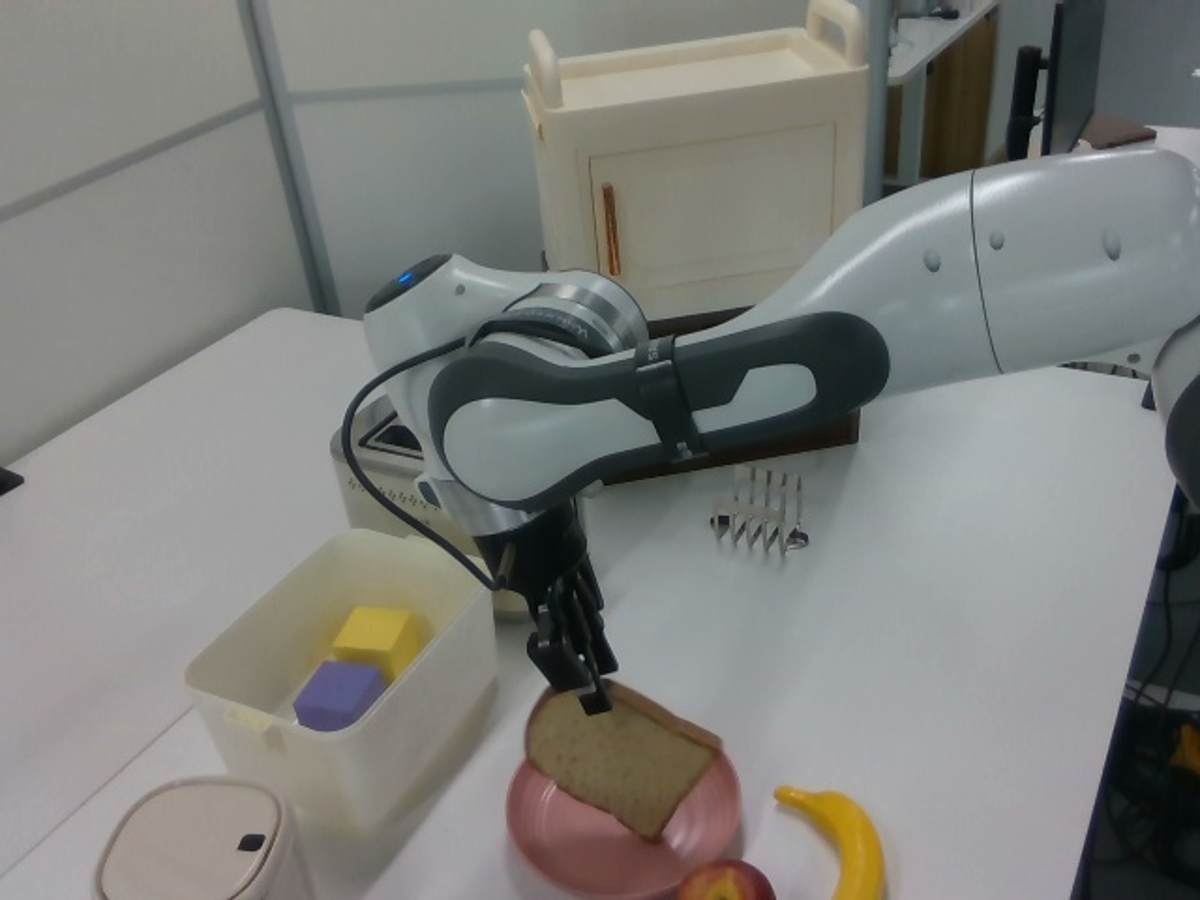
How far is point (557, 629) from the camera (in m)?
0.82
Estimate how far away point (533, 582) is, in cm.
79.7
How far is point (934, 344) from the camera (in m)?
0.58
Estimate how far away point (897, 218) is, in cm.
59.0
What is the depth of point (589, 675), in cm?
82.1
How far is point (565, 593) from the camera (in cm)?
82.7
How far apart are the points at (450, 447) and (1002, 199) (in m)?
0.31
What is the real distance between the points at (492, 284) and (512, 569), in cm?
20.4
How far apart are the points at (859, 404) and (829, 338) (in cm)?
4.4
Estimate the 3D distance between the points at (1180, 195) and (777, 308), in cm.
19.4
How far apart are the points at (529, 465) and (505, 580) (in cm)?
20.1
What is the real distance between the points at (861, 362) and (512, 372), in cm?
18.3
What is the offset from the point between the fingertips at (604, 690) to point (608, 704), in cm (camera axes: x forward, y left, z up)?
-2.8, -0.3, -0.4
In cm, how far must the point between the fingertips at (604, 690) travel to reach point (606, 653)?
2.9
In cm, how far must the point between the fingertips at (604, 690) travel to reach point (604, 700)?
2.9
